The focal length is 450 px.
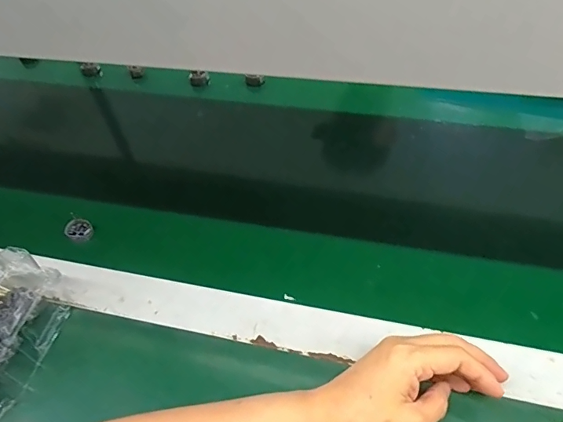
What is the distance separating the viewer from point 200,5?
255 millimetres

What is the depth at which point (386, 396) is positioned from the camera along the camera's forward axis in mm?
316

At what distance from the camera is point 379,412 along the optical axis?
31.2 centimetres

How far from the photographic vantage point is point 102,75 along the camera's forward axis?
0.75 metres

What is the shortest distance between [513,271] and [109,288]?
1.366ft

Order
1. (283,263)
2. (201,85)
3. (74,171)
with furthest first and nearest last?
(74,171) > (201,85) > (283,263)

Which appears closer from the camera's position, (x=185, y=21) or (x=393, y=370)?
(x=185, y=21)

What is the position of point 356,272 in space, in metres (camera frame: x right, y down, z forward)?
(0.079, 0.066, 0.477)

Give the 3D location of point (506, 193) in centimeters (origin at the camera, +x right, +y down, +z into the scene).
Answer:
(45.2, -3.5, 91.7)

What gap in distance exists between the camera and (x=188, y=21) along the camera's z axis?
0.27 m

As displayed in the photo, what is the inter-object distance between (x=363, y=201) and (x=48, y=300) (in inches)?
23.36

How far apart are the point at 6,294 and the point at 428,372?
1.259 ft

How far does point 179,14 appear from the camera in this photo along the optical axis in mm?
269

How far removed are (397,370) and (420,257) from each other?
0.17 m

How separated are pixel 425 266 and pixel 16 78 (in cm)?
80.9

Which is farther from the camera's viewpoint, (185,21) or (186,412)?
(186,412)

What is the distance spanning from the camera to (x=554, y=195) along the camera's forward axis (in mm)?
919

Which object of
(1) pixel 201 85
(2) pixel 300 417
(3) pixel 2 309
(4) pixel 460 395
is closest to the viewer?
(2) pixel 300 417

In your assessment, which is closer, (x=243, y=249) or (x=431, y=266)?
(x=431, y=266)

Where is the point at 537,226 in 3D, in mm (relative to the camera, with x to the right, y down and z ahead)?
(541, 33, 959)

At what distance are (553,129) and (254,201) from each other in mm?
654

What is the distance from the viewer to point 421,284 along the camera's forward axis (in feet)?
1.54

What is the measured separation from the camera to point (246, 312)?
0.43 meters
